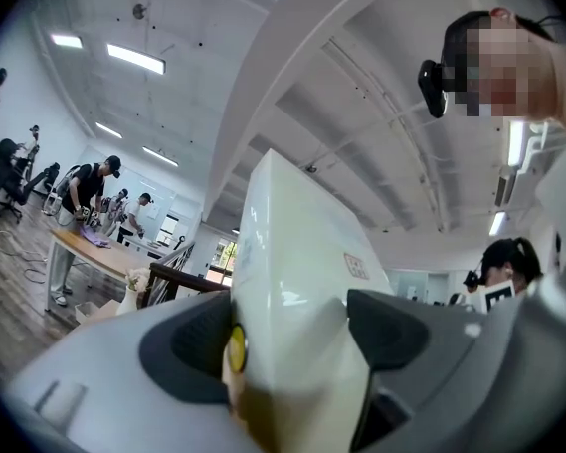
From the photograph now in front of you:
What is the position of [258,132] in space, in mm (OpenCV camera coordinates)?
(-597, -2187, 3132)

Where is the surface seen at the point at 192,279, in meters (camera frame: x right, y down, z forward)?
(-0.603, 0.357, 0.901)

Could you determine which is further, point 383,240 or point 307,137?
point 383,240

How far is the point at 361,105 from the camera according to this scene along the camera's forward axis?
179.6 centimetres

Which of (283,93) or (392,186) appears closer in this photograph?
(283,93)

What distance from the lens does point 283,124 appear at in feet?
8.963

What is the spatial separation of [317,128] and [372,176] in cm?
189.6

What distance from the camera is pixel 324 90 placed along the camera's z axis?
5.818 ft

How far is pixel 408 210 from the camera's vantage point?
4.022 metres

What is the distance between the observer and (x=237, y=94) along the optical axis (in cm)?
78.4

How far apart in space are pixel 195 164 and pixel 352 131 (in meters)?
5.153

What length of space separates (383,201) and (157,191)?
291.50 inches

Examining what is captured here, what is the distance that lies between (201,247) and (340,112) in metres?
7.995

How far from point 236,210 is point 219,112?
5215mm

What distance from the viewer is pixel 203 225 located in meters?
7.434

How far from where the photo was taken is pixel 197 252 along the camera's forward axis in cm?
715.6

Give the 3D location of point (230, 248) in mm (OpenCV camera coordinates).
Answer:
(-2954, 1244, 8191)

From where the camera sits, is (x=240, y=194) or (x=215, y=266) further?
(x=215, y=266)

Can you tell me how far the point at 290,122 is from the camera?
2637 mm

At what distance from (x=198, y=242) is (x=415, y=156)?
28.850 ft

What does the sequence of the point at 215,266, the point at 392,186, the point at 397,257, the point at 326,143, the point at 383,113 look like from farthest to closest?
1. the point at 215,266
2. the point at 397,257
3. the point at 392,186
4. the point at 326,143
5. the point at 383,113

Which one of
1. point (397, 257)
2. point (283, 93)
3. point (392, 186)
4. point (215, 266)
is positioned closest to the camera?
point (283, 93)

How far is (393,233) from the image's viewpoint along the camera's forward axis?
218.90 inches
